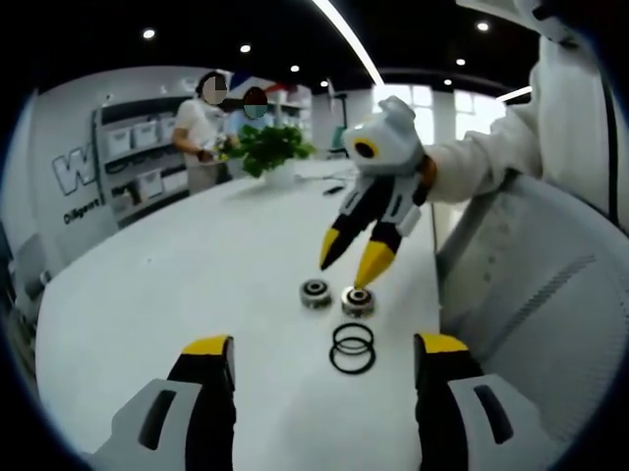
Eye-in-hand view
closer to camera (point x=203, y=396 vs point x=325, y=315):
point x=203, y=396
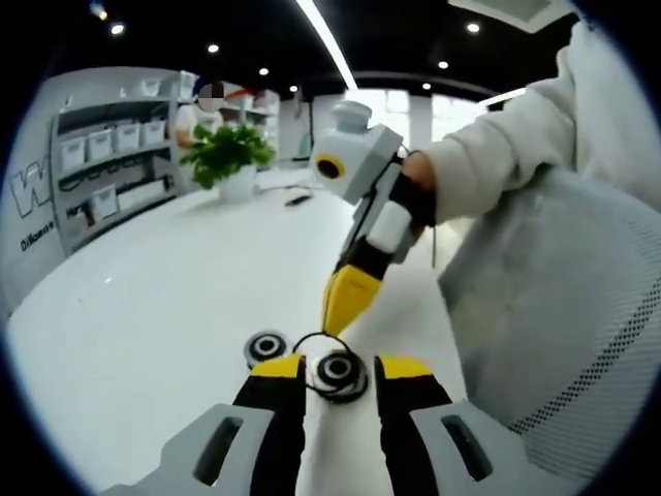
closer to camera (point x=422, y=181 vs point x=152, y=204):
point x=422, y=181
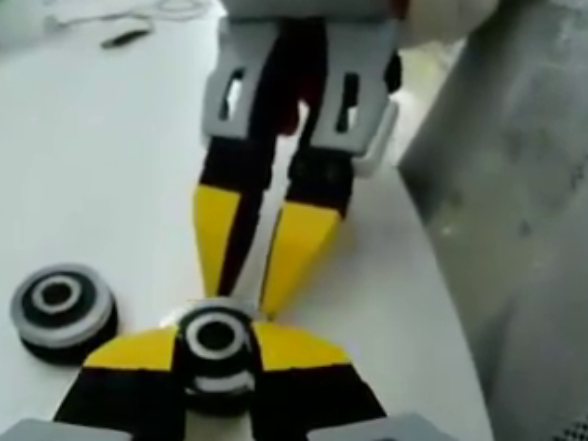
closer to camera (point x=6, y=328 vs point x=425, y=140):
point x=6, y=328
